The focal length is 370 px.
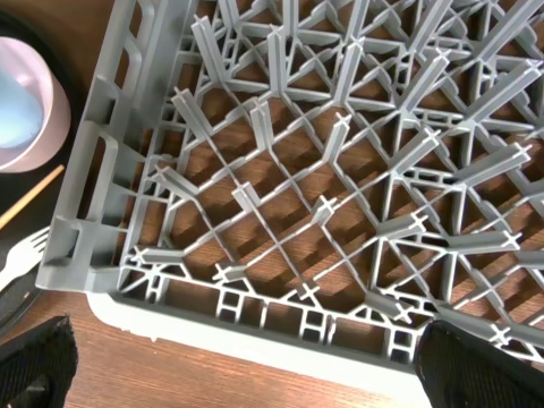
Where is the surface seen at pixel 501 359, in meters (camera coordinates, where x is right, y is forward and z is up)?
(0.044, 0.073, -0.030)

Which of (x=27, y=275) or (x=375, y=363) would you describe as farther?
(x=27, y=275)

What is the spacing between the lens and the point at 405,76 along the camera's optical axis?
12.70 inches

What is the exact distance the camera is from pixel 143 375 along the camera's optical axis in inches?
12.17

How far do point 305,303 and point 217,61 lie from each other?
21.0 centimetres

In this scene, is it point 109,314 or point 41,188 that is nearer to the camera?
point 109,314

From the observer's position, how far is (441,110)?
0.320 metres

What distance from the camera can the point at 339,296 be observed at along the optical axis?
12.11 inches

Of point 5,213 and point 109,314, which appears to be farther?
point 5,213

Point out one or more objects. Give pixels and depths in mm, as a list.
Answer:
- rack (342, 170): 323 mm
- bowl (56, 127): 318 mm

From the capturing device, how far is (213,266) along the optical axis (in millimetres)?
316

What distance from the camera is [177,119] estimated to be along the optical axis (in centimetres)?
32.3

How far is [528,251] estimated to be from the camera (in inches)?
11.25

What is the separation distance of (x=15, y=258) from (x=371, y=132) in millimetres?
332

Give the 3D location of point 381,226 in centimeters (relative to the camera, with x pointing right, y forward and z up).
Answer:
(8.7, 29.9, -1.8)

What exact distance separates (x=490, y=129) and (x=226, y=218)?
0.767 feet

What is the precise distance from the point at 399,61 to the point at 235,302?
247 millimetres

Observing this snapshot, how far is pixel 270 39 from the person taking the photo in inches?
9.87
